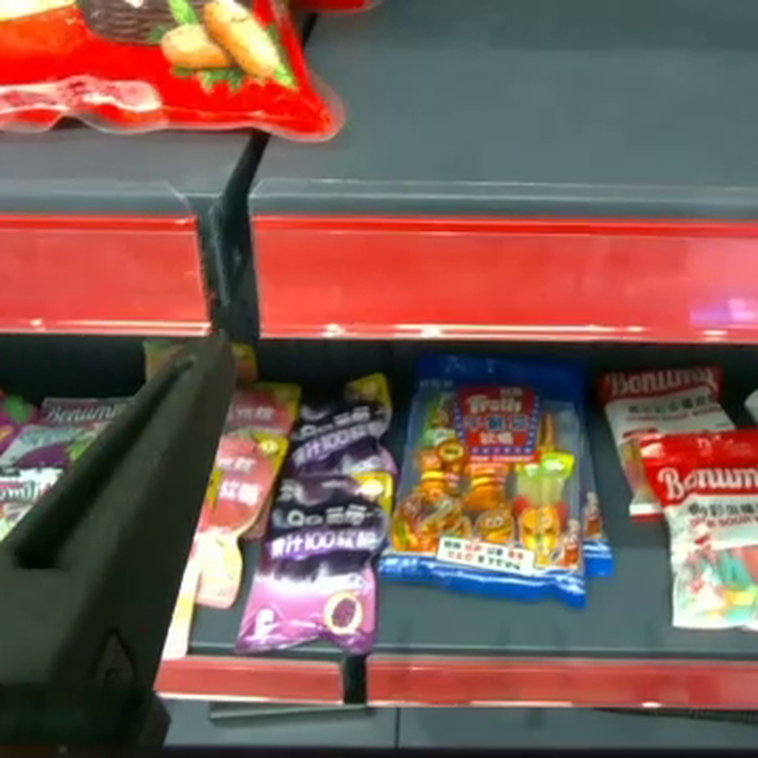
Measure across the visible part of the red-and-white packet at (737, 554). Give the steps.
Actual size ≈ 14.4 cm
Edges: (713, 431), (752, 630)
Apparent size = sqrt((752 - 713)^2 + (630 - 431)^2) = 203 px
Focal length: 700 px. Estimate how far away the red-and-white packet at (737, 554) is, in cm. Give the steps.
Depth = focal length * actual size / apparent size = 700 * 14.4 / 203 = 49.7 cm
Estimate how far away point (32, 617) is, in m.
0.07
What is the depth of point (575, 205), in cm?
19.8
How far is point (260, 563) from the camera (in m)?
0.49
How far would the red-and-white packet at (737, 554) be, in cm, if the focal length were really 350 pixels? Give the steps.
Depth = focal length * actual size / apparent size = 350 * 14.4 / 203 = 24.8 cm
